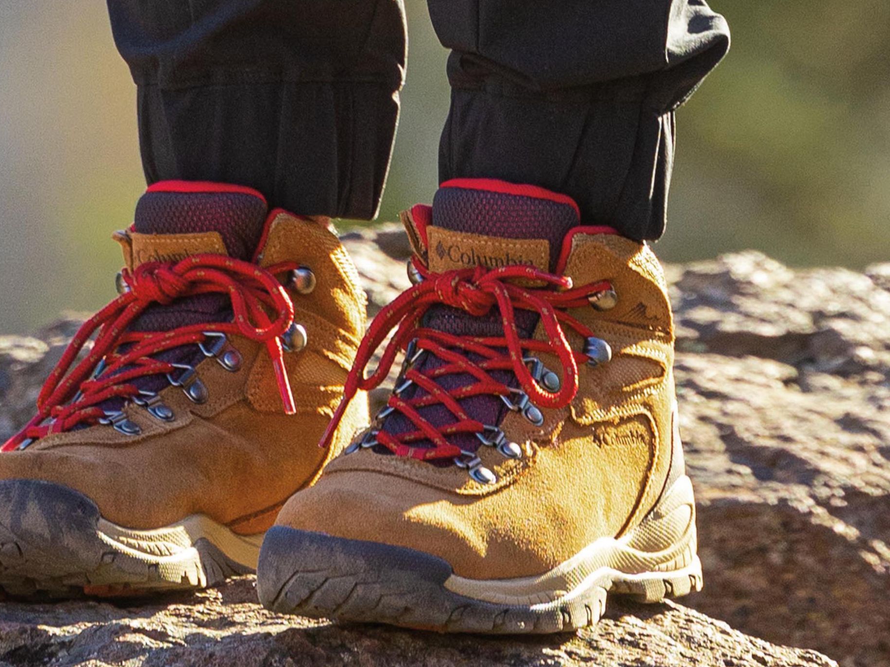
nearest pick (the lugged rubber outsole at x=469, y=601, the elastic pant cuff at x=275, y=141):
the lugged rubber outsole
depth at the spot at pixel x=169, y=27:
115 cm
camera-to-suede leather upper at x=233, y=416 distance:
112 cm
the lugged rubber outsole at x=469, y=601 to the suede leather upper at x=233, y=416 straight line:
20 cm
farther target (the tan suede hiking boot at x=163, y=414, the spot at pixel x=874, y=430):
the spot at pixel x=874, y=430
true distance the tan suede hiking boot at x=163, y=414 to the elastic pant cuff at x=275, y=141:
16 cm
